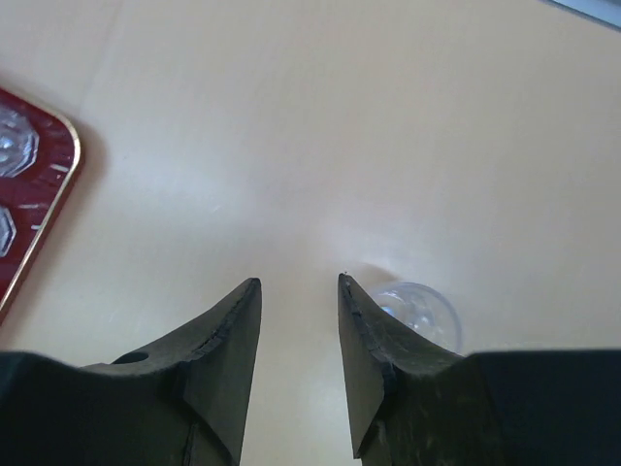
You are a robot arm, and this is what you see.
in the picture how much farther away pixel (306, 313) is than pixel (208, 400)
I need it in inches.
8.3 inches
in the picture how much farther away pixel (47, 179) is than pixel (368, 385)
I need it in inches.
8.1 inches
Where along the depth axis is pixel (557, 198), counting from the camera? I need it in inches.
11.2 inches
How far is pixel (408, 317) from where the picture was taken? I need it in inches.
11.2 inches
Pixel (334, 409) — depth? I need it in inches.
11.2 inches
Calculate the distance from pixel (334, 409) to pixel (306, 313). I need it in inches.
3.0 inches
